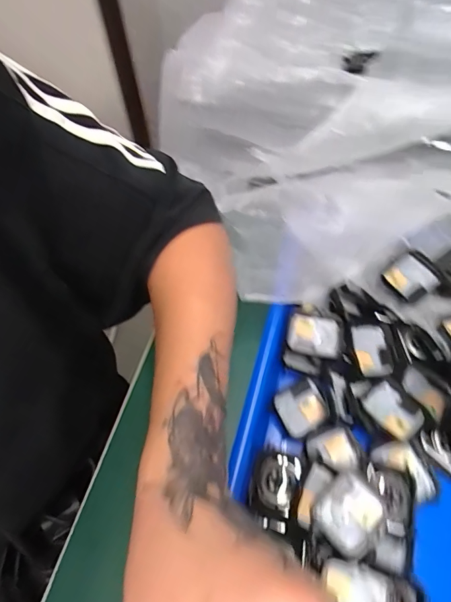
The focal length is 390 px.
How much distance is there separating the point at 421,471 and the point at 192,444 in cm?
17.8

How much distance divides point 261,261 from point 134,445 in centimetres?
19.3

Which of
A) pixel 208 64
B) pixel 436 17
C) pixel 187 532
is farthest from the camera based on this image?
pixel 436 17

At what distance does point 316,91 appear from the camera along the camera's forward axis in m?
0.33

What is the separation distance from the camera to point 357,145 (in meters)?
0.33

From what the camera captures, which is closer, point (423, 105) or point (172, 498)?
point (172, 498)

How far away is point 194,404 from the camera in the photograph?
0.21 metres

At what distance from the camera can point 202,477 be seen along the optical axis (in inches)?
7.24

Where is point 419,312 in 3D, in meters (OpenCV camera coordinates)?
(0.149, 0.008, 0.301)

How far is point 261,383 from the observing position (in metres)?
0.30

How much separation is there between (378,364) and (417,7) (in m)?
0.36

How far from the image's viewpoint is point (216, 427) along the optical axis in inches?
8.44

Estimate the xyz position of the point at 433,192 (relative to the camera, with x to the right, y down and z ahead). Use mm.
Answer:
(173, -90, 326)

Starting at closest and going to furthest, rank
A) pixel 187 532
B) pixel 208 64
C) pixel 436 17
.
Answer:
pixel 187 532, pixel 208 64, pixel 436 17

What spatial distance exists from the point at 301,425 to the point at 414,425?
0.264 ft

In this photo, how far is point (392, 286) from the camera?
1.010 ft

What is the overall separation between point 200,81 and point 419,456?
0.34 metres

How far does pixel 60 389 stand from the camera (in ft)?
1.00

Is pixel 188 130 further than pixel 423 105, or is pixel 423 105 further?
pixel 188 130

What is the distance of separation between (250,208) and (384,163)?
0.396ft

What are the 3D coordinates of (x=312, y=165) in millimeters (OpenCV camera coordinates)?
(78, -122, 353)

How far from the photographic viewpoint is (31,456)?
0.29 metres

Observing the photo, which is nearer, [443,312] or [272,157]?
[443,312]
